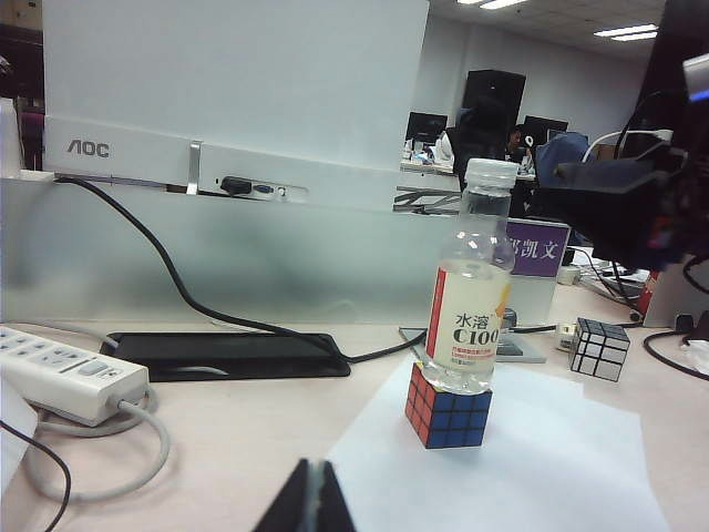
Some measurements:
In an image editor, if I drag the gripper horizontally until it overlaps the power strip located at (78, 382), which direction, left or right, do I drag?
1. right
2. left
2. left
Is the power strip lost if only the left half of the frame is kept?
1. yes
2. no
2. no
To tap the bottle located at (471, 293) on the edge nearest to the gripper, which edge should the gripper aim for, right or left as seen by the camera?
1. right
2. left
2. left
